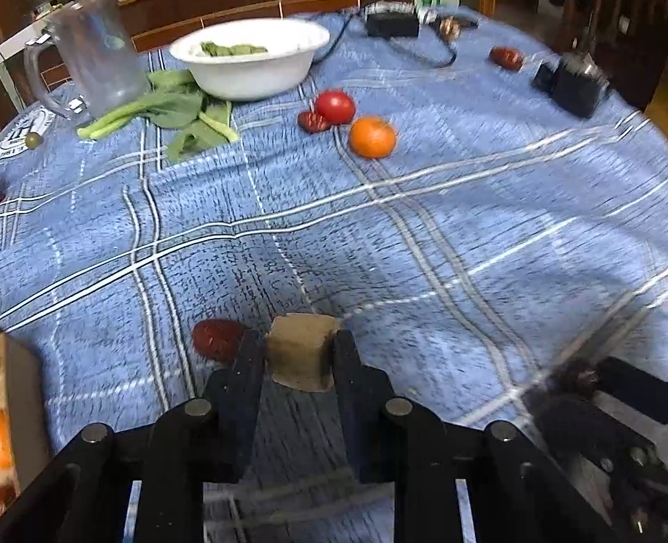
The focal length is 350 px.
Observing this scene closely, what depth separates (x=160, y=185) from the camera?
222 mm

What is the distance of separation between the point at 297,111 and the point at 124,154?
160 mm

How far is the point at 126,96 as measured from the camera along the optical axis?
0.284 meters

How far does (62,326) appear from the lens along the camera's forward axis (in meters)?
0.163

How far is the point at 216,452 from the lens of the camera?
0.068 m

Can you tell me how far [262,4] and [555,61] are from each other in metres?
0.661

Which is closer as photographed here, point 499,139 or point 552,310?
point 552,310

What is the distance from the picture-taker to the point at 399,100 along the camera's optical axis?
0.279 meters

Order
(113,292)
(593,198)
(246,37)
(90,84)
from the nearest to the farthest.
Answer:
(113,292)
(593,198)
(90,84)
(246,37)

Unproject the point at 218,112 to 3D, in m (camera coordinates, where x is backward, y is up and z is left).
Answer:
(-0.270, 0.140, 0.100)

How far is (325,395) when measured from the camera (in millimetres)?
149

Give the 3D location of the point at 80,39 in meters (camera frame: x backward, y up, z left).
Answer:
(-0.209, 0.224, 0.240)

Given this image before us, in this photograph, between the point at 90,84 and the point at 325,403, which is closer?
the point at 325,403

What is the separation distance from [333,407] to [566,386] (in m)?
0.118

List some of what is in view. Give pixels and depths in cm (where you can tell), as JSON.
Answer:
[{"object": "red date", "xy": [218, 338], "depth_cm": 14.8}, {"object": "blue plaid tablecloth", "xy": [413, 231], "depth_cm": 19.6}, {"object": "white bowl", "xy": [252, 57], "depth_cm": 22.8}, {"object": "small red fruit", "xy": [314, 121], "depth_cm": 24.7}, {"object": "clear plastic jug", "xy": [97, 51]}]

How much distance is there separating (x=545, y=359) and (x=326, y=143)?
20.3cm

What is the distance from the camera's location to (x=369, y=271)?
0.600ft

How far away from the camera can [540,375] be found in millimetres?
146
